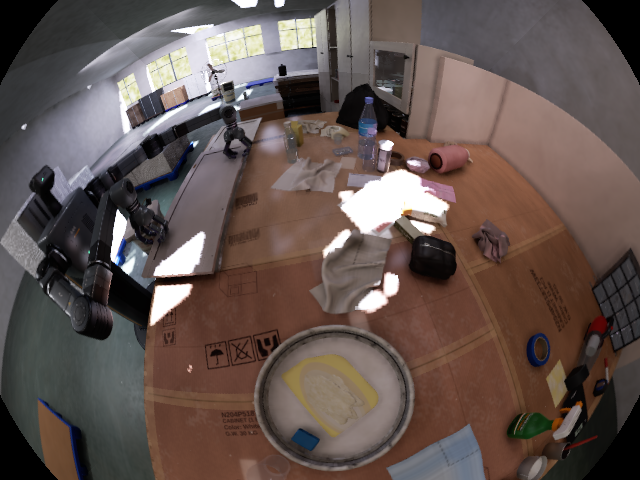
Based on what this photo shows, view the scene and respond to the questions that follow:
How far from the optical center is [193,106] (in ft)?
19.993

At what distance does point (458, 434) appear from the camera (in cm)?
29.5

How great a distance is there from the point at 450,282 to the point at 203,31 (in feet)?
39.558

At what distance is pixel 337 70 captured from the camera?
7.080 feet

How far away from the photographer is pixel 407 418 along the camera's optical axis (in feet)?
1.054

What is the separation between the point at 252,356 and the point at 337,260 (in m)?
0.371

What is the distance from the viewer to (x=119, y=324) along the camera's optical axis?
120.9 cm

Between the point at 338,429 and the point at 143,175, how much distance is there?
3545 millimetres

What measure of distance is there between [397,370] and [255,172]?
1007 millimetres

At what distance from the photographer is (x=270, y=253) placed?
689 millimetres

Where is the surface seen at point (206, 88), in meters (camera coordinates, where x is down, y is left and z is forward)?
(-6.798, 5.093, 6.975)

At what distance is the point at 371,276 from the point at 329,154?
72.1 cm

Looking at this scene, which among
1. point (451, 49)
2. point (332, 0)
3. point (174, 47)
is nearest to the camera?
point (451, 49)

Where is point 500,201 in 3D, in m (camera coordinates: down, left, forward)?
(-0.193, -0.904, 0.794)

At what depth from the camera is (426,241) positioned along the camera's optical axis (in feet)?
1.881

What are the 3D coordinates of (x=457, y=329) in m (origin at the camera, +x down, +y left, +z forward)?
(0.252, -0.388, 0.481)

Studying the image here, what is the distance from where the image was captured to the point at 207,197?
85.0 cm

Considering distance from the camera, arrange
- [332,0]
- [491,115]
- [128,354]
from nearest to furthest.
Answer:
[491,115], [128,354], [332,0]

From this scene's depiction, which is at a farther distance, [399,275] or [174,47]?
[174,47]

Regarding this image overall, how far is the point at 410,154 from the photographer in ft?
3.431

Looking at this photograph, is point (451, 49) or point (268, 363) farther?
point (451, 49)

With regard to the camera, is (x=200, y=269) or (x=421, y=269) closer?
(x=421, y=269)

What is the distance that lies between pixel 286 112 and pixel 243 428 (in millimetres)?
4228
